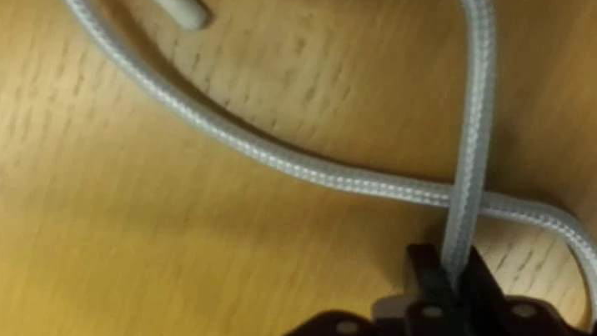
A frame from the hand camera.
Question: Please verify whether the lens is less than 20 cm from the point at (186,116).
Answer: yes

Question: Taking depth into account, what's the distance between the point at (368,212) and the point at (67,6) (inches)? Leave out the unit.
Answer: 3.6

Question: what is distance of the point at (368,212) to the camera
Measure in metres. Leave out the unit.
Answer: 0.169

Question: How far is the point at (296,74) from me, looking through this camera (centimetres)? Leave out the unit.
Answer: 16.1

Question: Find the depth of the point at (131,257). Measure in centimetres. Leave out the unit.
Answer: 17.8

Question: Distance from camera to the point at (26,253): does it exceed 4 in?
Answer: yes

